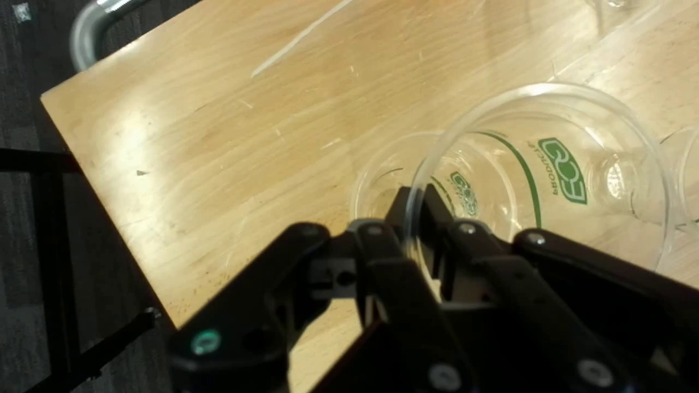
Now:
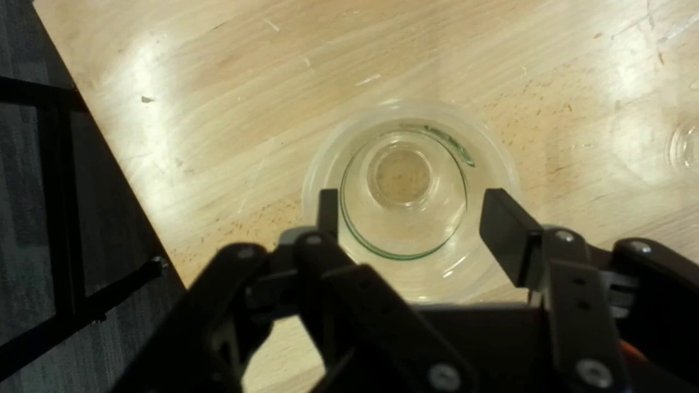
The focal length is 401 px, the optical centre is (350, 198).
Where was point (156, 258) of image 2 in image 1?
[149, 309]
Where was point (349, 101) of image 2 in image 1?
[316, 162]
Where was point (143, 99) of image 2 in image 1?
[138, 173]
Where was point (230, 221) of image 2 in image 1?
[219, 273]
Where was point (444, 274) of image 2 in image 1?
hidden
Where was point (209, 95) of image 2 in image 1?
[196, 165]
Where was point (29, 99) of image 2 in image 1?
[24, 166]
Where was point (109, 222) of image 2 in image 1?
[101, 276]
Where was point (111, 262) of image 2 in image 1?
[104, 316]
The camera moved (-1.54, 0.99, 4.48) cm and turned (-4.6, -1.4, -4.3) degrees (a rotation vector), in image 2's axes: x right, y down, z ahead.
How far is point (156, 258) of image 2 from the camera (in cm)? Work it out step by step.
In image 1: (149, 309)
Lens distortion: small
Without the rotation = (149, 309) rotated by (4.6, 1.4, 4.3) degrees = (158, 259)
Parallax in x = 158 - 156 = 2 px, too small to triangulate
Depth: about 113.6 cm
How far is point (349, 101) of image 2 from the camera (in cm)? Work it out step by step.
In image 1: (316, 162)
Lens distortion: small
Without the rotation = (316, 162) rotated by (4.6, 1.4, 4.3) degrees = (330, 127)
Parallax in y = 127 - 101 = 26 px
Pixels from centre = 127 - 198 = -71 px
Depth = (focal length * move down - pixels from centre * move ahead) / parallax = (401 * 0.99 - (-71) * 4.48) / 26 = (396.99 - (-318.08)) / 26 = 715.07 / 26 = 27.5 cm
